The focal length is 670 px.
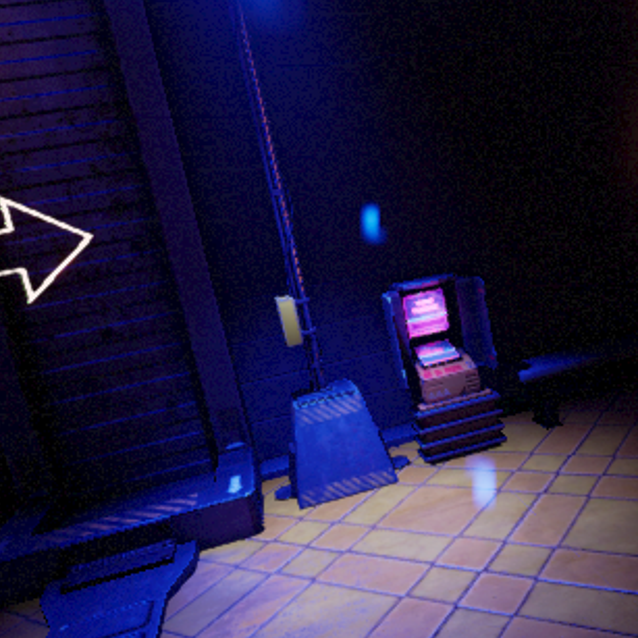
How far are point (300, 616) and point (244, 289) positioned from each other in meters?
4.13

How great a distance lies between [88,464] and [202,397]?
144 centimetres

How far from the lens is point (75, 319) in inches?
307

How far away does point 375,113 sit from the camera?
8049 mm

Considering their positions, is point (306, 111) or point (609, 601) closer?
point (609, 601)

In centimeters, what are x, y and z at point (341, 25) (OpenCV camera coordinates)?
(31, -341, 790)

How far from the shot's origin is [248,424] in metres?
7.93

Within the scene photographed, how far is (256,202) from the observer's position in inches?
316

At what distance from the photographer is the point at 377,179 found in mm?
8136

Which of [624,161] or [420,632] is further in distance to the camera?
[624,161]

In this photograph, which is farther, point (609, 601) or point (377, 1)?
point (377, 1)

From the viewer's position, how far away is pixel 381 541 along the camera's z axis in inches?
228

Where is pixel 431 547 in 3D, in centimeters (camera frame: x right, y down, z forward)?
(95, 192, 546)

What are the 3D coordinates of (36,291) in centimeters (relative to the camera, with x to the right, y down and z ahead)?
(-289, -27, 751)

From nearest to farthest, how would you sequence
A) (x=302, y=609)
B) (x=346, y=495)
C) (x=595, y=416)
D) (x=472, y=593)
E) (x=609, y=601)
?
(x=609, y=601)
(x=472, y=593)
(x=302, y=609)
(x=346, y=495)
(x=595, y=416)

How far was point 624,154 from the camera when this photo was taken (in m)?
8.41

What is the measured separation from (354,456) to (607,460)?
258cm

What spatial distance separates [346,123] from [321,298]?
211 cm

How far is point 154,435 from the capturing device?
8022 mm

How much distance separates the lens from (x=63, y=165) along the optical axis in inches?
300

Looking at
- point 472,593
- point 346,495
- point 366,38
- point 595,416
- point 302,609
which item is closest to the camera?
point 472,593

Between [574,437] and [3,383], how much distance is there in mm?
6158

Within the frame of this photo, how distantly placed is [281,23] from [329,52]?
2.00 ft
